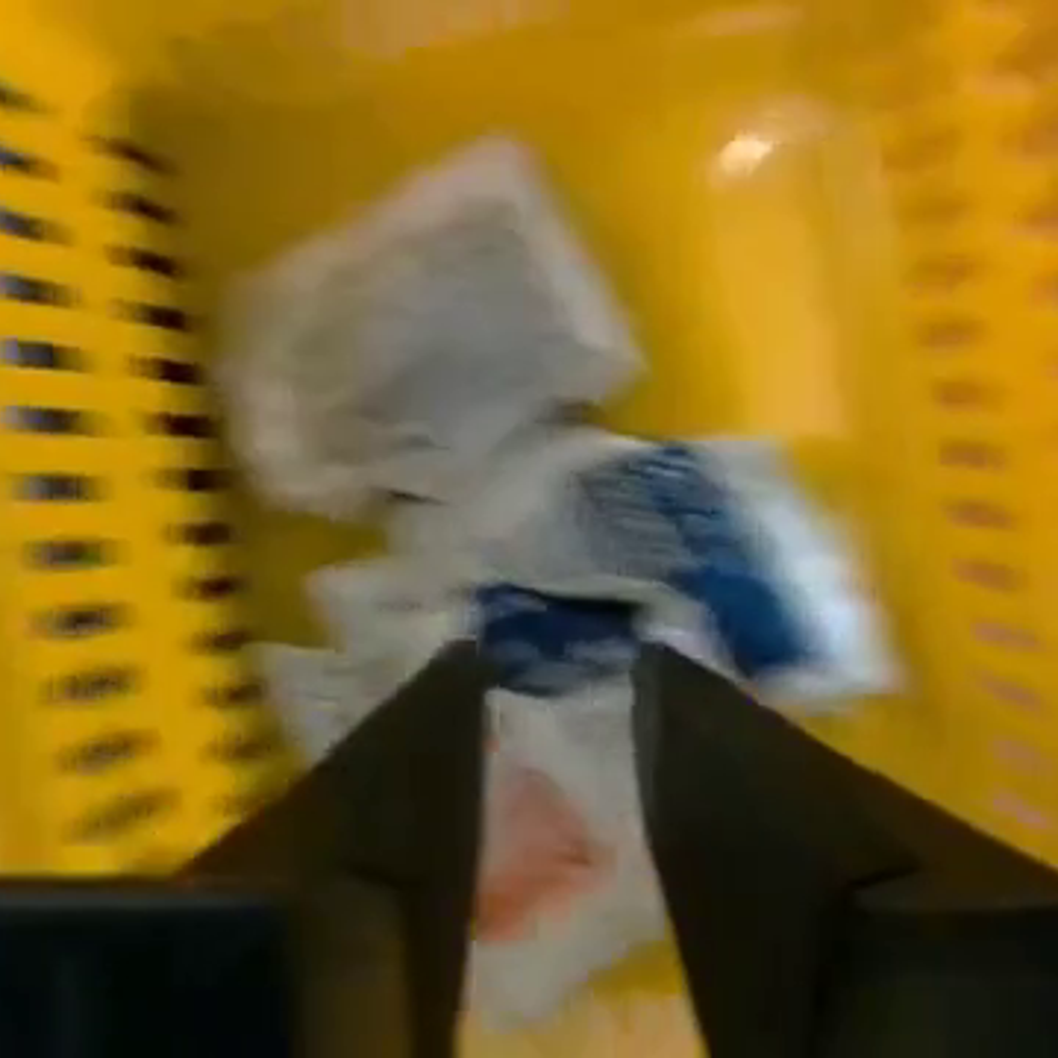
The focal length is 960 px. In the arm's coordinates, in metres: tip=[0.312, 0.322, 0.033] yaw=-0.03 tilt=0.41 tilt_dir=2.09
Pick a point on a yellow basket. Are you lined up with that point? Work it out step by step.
Yellow basket: pixel (930, 207)
Where the gripper would land: (579, 690)
Offset right in the picture ≈ 0.039 m
Offset up in the picture ≈ 0.055 m
Picture right, in the arm's axes = (cos(yaw), sin(yaw)) = (cos(-0.03), sin(-0.03)) = (1.000, -0.030)
Picture up, in the arm's axes = (-sin(yaw), cos(yaw)) = (0.030, 1.000)
Move = offset right · picture right + offset up · picture up = 0.039 · (1.000, -0.030) + 0.055 · (0.030, 1.000) = (0.041, 0.054) m
Goal = tip + move = (0.312, 0.322) + (0.041, 0.054) = (0.353, 0.376) m
Distance to move = √(0.041² + 0.054²) = 0.068 m
Lined up (within 0.02 m)? 0.068 ≥ 0.02, so no
